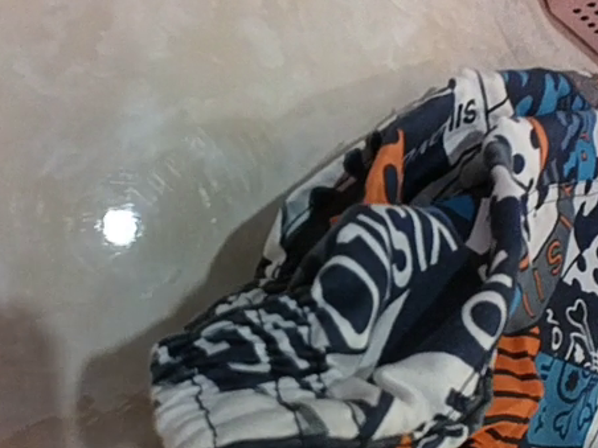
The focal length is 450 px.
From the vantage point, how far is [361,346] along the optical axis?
0.271 feet

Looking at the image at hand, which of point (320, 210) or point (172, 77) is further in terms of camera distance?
point (172, 77)

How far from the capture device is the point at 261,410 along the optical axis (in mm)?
67

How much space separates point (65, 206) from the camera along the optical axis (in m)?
0.130

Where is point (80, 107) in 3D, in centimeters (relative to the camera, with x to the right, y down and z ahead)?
(-7.4, -4.0, 13.7)

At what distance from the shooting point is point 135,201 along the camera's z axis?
142 millimetres

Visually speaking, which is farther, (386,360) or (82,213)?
(82,213)

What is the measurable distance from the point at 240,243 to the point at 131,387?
0.063 meters

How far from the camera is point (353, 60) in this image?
0.656 ft

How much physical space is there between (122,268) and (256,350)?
0.255 feet

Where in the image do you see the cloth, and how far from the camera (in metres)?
[380, 364], 0.083 metres

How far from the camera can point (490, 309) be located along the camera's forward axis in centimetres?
8.8

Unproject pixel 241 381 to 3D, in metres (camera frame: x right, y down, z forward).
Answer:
(-0.009, 0.026, 0.072)

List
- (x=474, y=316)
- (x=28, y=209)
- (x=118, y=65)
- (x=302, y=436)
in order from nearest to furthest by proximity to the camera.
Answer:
(x=302, y=436), (x=474, y=316), (x=28, y=209), (x=118, y=65)

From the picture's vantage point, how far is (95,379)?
0.127 m

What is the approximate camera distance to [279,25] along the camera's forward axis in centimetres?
18.3

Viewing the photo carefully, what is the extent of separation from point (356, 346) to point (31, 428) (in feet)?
0.351

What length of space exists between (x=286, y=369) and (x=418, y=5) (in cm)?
23.0
